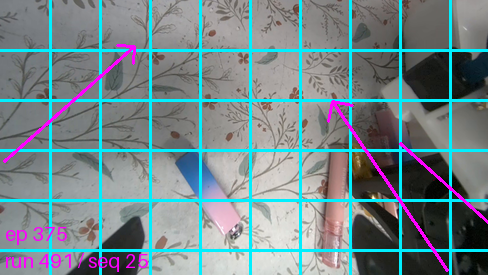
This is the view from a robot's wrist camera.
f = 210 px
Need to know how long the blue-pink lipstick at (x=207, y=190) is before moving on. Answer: 8.0 cm
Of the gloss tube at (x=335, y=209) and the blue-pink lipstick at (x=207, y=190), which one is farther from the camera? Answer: the gloss tube
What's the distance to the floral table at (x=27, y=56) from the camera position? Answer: 16.4 cm
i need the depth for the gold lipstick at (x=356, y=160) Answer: 21.9 cm
